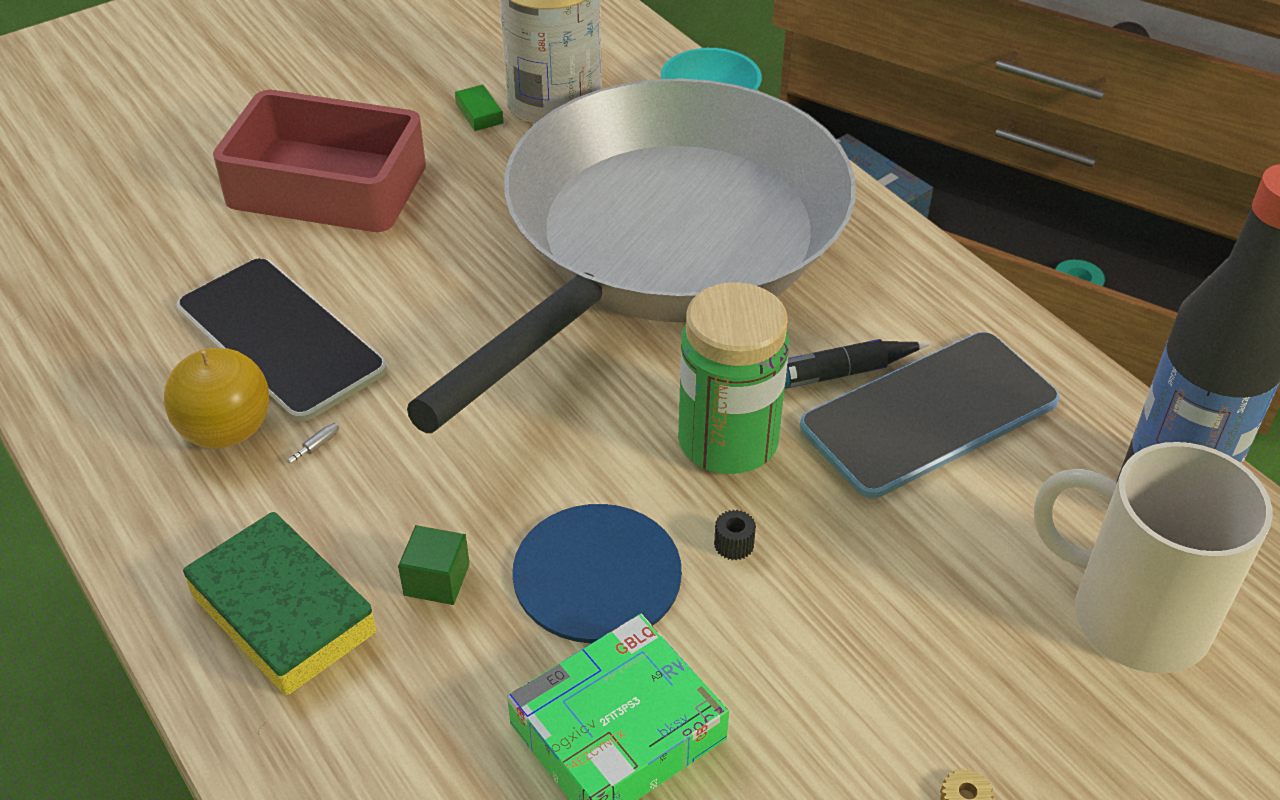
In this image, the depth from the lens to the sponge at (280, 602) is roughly 77.7 cm.
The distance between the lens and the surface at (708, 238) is 101.9 cm.
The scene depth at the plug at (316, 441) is 88.1 cm.
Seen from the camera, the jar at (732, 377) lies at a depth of 80.8 cm.
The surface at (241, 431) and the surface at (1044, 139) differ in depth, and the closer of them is the surface at (241, 431).
